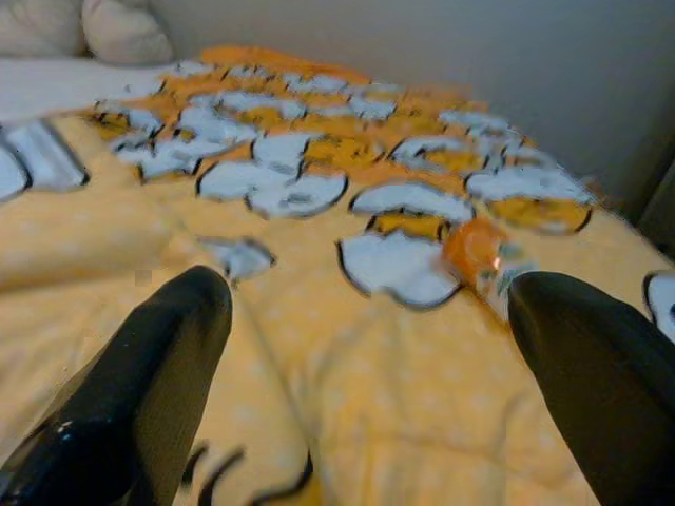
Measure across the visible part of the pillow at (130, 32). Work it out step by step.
Real size ≈ 21.7 cm
Edges: (84, 32), (164, 32)
Size in the image = 164 − 84 = 80 px
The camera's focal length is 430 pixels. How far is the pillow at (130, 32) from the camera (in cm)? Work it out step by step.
Depth = focal length × real size / size in the image = 430 × 21.7 / 80 = 116.6 cm
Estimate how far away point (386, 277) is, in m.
0.336
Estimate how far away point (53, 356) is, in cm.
21.3
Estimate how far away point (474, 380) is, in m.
0.267
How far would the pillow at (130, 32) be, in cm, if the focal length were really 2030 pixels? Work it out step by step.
Depth = focal length × real size / size in the image = 2030 × 21.7 / 80 = 550.6 cm
